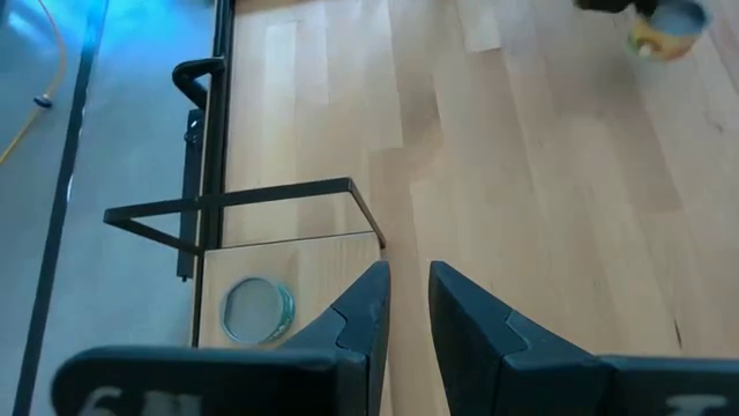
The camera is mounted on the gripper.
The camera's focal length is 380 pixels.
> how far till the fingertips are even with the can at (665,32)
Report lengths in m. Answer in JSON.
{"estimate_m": 0.298}
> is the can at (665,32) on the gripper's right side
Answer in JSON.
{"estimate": true}
